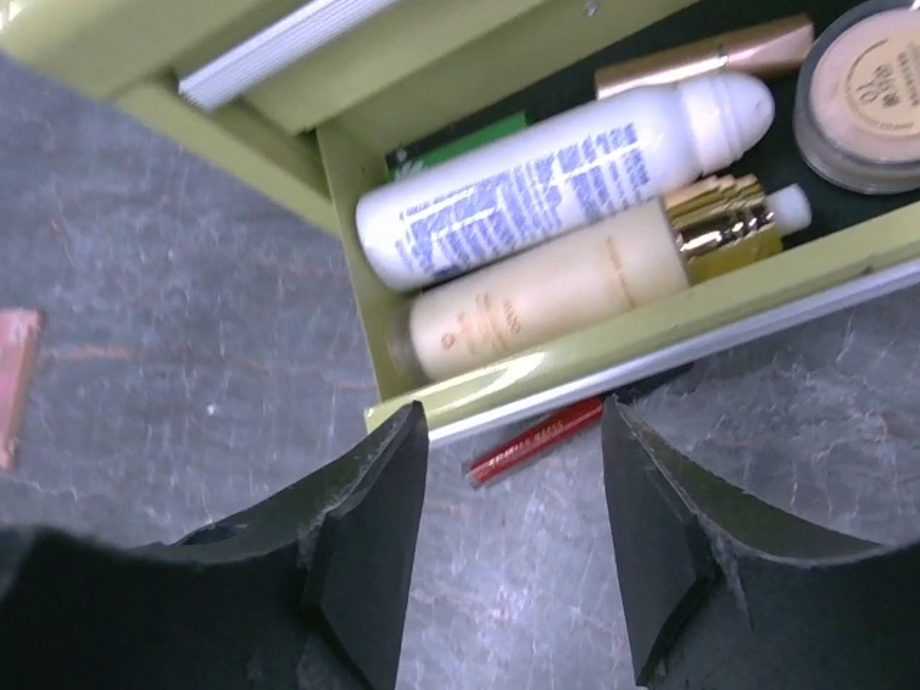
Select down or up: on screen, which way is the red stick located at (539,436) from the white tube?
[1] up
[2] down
2
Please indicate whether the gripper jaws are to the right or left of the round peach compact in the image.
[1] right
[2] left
2
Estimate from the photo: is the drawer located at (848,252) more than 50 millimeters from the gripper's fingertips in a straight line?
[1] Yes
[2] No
1
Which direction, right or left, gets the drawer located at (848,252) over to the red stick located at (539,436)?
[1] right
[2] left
2
